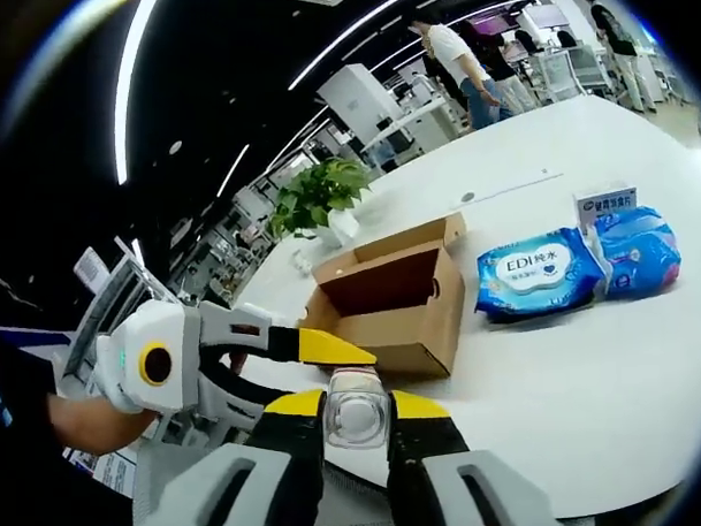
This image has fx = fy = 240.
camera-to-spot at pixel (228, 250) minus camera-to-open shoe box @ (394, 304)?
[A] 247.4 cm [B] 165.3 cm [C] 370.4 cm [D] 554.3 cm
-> [D]
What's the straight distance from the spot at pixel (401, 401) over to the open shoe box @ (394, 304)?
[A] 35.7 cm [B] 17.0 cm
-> [A]
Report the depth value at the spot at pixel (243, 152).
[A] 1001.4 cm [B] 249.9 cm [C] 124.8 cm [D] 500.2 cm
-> [D]
